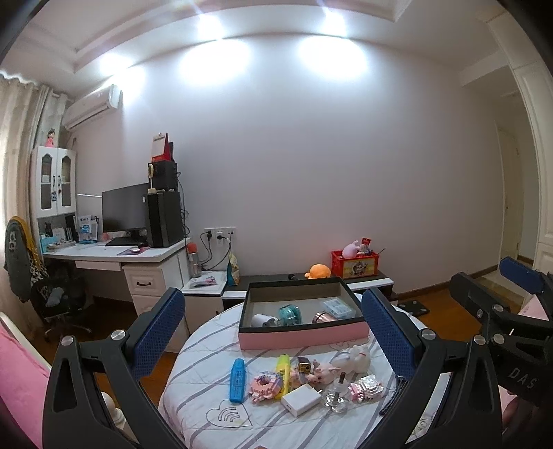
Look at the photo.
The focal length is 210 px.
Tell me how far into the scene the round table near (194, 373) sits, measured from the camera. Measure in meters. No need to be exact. Approx. 0.30 meters.
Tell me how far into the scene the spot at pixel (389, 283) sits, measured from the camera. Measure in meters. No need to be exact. Approx. 1.26 meters.
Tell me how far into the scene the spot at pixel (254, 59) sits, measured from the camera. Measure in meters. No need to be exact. Approx. 1.39 meters.
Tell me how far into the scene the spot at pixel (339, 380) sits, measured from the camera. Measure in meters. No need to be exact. Approx. 0.23 meters.
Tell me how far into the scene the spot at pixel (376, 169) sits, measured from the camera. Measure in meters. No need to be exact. Approx. 1.52 meters.
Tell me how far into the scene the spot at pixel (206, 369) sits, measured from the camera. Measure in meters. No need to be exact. Approx. 0.32 meters.
